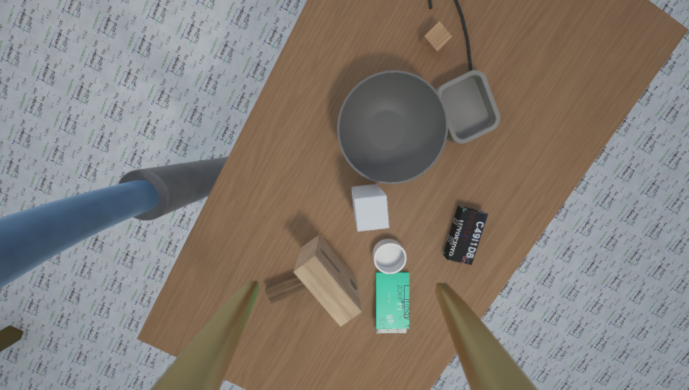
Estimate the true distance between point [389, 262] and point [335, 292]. approximately 0.142 meters
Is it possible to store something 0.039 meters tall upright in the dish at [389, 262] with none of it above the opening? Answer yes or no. no
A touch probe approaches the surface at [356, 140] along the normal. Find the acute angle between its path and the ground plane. approximately 49 degrees
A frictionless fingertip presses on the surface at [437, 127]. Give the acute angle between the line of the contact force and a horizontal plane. approximately 21 degrees
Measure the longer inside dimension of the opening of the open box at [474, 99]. approximately 0.088 meters
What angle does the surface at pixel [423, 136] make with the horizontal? approximately 48 degrees
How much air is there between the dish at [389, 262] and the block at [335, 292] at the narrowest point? approximately 0.049 meters
